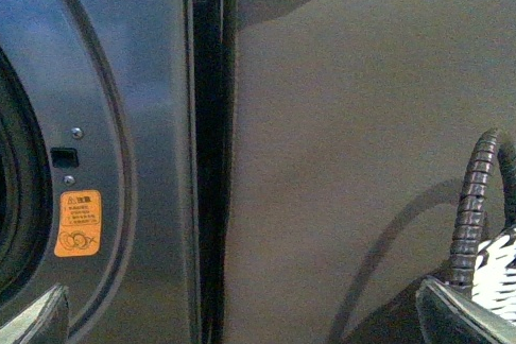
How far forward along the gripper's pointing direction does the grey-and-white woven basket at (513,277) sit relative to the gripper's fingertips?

Still 5.7 inches.

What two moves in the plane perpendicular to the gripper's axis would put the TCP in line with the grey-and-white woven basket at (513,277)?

It's 8.1 inches to the right and 4.7 inches down in the gripper's frame.

